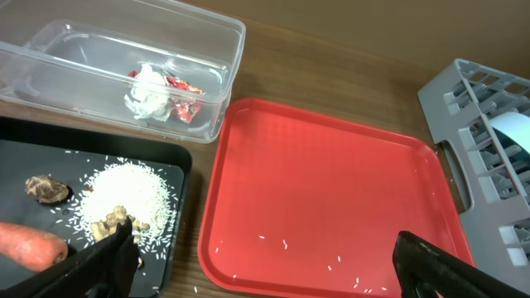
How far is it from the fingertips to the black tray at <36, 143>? ~389 mm
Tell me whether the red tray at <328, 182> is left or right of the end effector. right
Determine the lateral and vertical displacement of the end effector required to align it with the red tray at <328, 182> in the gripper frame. right 101 mm, down 162 mm
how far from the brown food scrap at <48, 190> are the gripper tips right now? ~311 mm
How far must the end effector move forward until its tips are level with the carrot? ~121 mm
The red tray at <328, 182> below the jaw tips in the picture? no
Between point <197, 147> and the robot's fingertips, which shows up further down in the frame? the robot's fingertips
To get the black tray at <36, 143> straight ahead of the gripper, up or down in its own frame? down
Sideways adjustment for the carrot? left 228 mm
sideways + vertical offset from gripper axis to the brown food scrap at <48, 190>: left 239 mm, down 98 mm
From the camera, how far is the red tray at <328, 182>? ~427 mm
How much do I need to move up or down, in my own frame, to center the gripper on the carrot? down 128 mm
